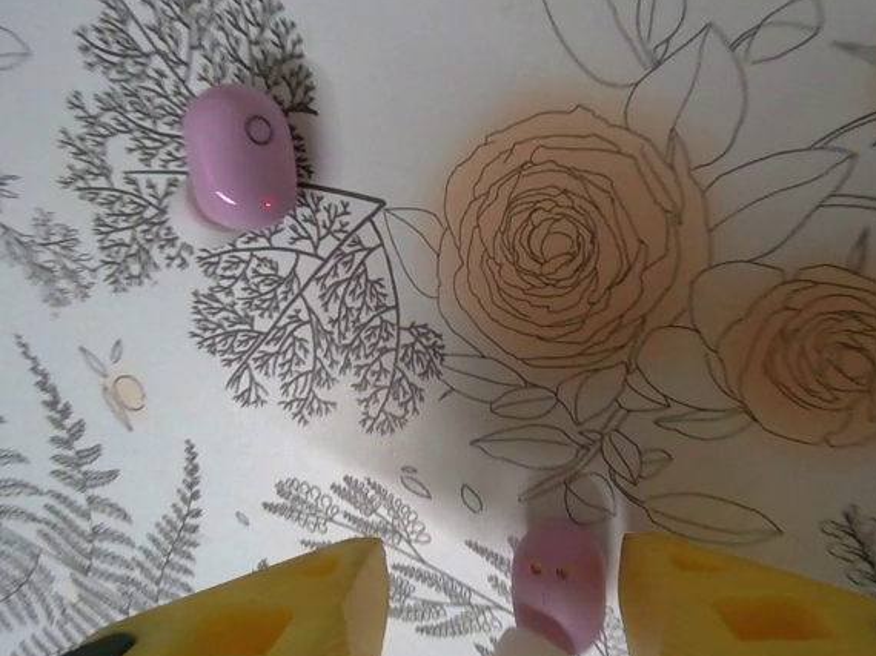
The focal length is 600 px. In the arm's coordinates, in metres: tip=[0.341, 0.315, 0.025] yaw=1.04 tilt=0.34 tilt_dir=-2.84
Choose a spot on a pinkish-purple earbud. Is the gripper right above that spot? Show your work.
Pinkish-purple earbud: at (557, 599)
Spot straight below the gripper: (515, 535)
Gap right in the image ≈ 0.008 m
Gap up in the image ≈ -0.006 m
Image right, in the arm's axes = (cos(yaw), sin(yaw)) = (cos(1.04), sin(1.04)) = (0.506, 0.862)
Image up, in the arm's axes = (-sin(yaw), cos(yaw)) = (-0.862, 0.506)
Move = gap right × image right + gap up × image up = 0.008 × (0.506, 0.862) + (-0.006) × (-0.862, 0.506) = (0.009, 0.004) m
Target = tip + move = (0.341, 0.315) + (0.009, 0.004) = (0.350, 0.319) m
Distance to move = √(0.009² + 0.004²) = 0.010 m
Lined up (within 0.02 m)? 0.010 < 0.02, so yes
